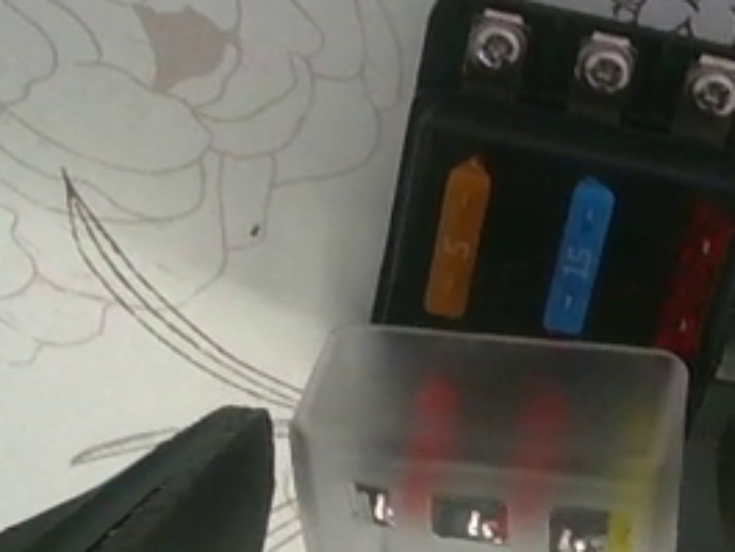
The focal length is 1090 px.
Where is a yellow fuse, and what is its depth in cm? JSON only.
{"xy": [467, 187], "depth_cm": 14.1}
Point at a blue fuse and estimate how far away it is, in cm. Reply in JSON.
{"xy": [592, 203], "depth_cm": 14.0}
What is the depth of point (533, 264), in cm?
14.7
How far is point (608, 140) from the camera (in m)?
0.147
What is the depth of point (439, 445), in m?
0.133
